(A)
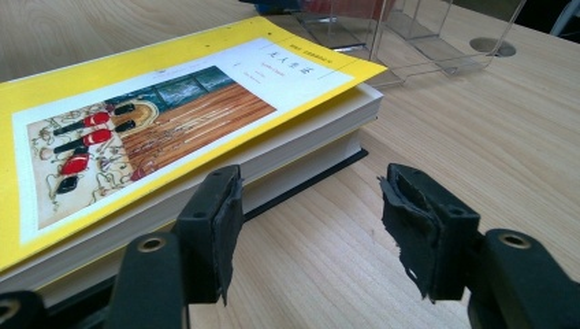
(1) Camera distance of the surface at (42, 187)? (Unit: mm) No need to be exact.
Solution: 127 millimeters
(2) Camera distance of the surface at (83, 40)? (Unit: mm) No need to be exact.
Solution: 338 millimeters
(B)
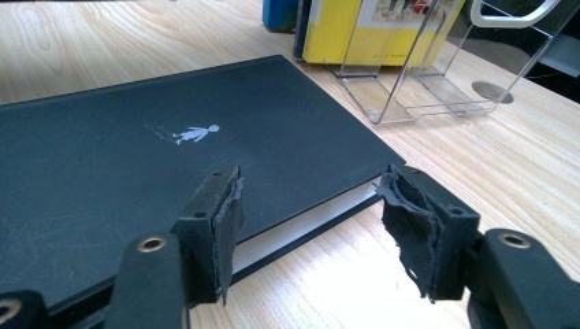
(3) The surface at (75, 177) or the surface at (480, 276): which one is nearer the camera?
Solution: the surface at (480, 276)
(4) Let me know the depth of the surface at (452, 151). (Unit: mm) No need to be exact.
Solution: 260 millimeters
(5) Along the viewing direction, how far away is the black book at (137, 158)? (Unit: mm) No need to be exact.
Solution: 155 millimeters
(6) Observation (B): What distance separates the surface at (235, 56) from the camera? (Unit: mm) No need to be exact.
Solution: 322 millimeters
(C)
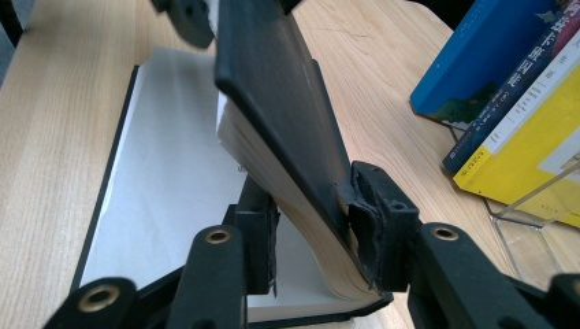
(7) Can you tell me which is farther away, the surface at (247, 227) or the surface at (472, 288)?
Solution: the surface at (247, 227)
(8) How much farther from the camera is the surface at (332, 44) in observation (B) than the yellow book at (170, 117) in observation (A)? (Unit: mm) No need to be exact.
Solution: 142 millimeters
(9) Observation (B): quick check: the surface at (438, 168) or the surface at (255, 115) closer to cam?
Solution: the surface at (255, 115)
